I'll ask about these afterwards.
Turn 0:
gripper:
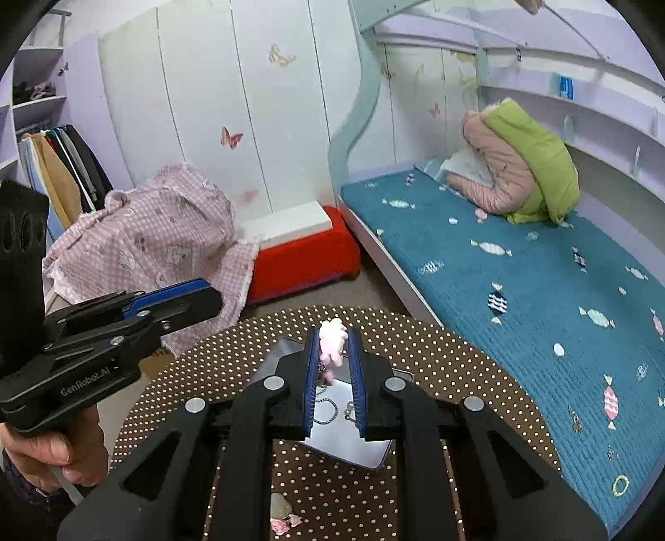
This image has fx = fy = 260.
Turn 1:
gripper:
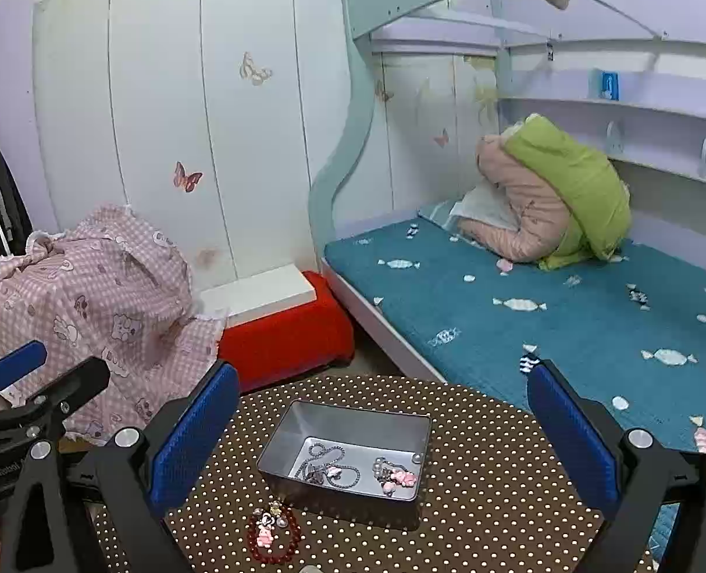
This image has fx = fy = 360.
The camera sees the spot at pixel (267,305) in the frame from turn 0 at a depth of 1404 millimetres.
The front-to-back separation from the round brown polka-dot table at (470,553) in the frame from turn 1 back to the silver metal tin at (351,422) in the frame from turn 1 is 112 millimetres.
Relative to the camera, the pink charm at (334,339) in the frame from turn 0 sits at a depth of 127 millimetres.
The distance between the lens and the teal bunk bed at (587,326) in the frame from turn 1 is 874 millimetres.
